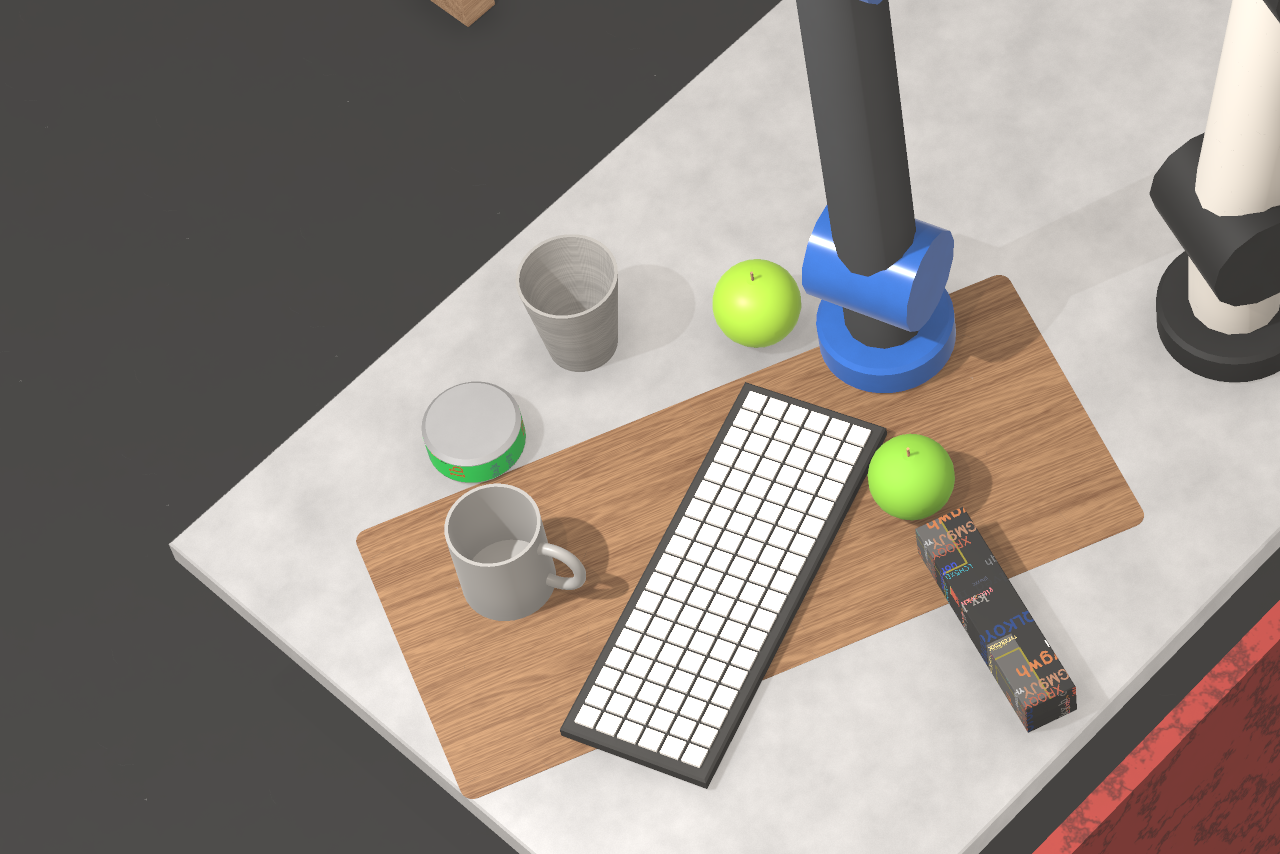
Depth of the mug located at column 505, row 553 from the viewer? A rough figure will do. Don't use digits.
three hundred eight centimetres
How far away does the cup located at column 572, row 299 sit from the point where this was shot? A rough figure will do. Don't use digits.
three hundred nineteen centimetres
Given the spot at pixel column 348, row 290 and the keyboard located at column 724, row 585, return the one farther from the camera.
the spot at pixel column 348, row 290
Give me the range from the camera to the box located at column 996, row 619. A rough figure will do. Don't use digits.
two hundred ninety-four centimetres
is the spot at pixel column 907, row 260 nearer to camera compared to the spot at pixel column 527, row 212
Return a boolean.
true
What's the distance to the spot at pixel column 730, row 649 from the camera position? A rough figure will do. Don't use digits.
two hundred ninety-eight centimetres
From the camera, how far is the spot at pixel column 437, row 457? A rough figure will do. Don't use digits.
three hundred ten centimetres
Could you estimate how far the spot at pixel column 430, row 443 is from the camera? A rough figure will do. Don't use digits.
three hundred eleven centimetres
